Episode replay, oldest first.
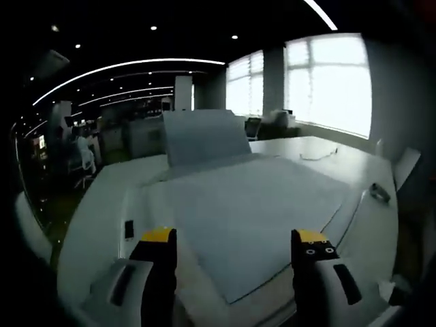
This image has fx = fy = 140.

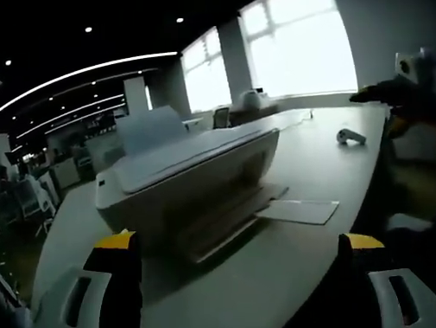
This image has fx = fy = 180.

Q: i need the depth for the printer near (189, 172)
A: 0.28 m
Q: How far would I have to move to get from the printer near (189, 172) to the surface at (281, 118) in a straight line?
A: 1.37 m
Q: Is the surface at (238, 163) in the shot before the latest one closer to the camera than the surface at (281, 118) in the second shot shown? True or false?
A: true
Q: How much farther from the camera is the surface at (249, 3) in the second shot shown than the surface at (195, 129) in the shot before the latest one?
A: 1.79 m
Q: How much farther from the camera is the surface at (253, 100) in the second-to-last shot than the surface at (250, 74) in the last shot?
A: 0.53 m
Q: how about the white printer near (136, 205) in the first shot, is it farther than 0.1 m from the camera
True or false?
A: true
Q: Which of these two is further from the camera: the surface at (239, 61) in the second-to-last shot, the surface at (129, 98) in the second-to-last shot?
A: the surface at (129, 98) in the second-to-last shot
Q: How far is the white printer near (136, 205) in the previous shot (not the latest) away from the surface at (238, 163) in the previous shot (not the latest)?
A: 0.23 m
